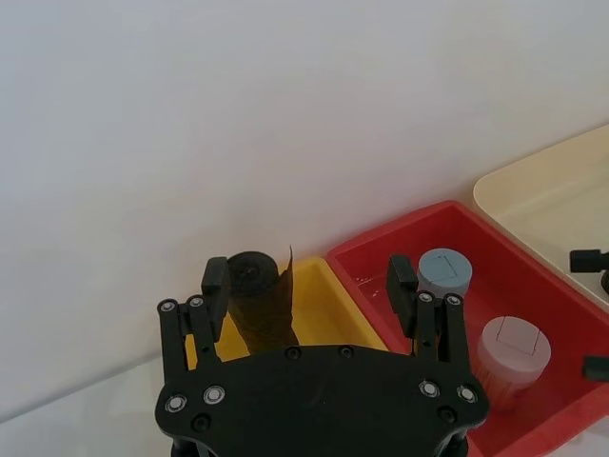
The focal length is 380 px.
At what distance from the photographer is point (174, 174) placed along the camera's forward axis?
307mm

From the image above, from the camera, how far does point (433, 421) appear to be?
10.1 cm

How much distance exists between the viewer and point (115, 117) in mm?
263

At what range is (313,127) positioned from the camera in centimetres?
34.4

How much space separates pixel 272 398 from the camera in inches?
4.25

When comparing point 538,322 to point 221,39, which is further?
point 538,322

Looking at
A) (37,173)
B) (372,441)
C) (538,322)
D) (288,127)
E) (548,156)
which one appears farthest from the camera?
(548,156)

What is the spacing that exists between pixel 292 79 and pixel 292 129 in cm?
4.3

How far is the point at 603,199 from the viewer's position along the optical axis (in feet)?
1.815

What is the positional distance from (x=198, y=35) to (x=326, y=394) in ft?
0.825

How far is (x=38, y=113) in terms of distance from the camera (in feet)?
0.790

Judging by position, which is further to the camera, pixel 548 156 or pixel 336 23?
pixel 548 156

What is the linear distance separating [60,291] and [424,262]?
0.333 metres

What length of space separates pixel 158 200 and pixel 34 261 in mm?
104

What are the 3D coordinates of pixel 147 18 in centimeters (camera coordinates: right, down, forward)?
(-10.1, -13.7, 24.1)

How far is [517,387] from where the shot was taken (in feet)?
0.999

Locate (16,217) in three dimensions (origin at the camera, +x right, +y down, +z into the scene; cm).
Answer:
(-20.6, -0.9, 26.6)

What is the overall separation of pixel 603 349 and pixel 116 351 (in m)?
0.478

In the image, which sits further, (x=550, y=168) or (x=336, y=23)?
(x=550, y=168)

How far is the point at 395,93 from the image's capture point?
1.199ft

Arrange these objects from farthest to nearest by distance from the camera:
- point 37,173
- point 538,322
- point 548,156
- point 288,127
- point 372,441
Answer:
point 548,156, point 538,322, point 288,127, point 37,173, point 372,441

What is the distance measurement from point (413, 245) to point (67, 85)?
381 millimetres

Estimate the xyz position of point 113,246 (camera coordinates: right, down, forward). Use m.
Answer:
(-0.161, 0.014, 0.315)
